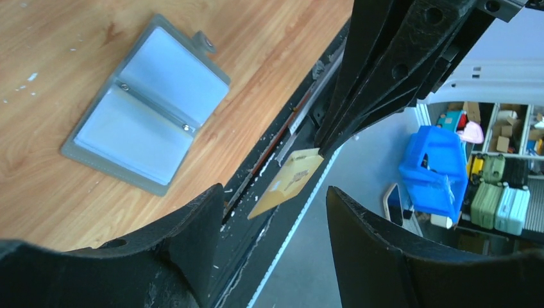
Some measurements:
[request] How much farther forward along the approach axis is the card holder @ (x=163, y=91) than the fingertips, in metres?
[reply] 0.143 m.
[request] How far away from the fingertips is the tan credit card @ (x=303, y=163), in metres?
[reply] 0.041 m.
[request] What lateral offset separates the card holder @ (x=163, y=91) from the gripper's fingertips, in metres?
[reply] Left by 0.113 m.
